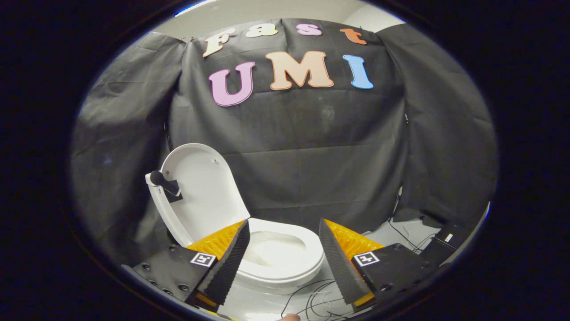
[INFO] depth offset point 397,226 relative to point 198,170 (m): 0.25
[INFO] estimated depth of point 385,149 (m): 0.73
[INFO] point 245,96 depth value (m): 0.66
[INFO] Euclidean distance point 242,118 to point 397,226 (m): 1.25
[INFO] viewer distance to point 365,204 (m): 0.76
